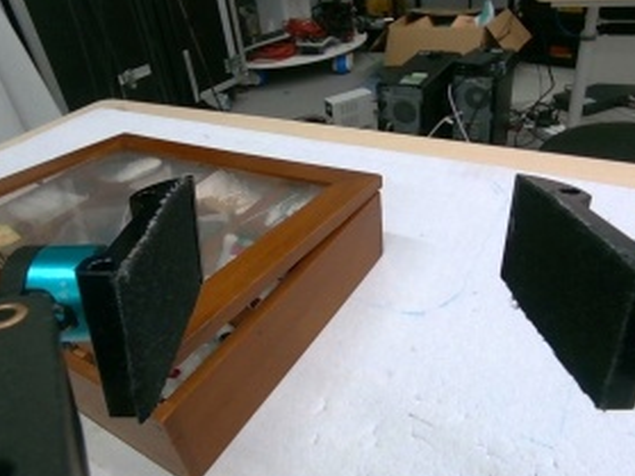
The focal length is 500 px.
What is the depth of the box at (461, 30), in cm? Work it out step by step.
Real span ~ 67.4 cm
Endpoints: (387, 39), (520, 24)
Span in pixels = sqrt((520 - 387)**2 + (39 - 24)**2) = 134 px
Depth = focal length * real span / span in pixels = 500 * 67.4 / 134 = 251.5 cm
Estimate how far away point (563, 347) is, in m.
0.09
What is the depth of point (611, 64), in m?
1.58
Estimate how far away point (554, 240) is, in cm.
9.3
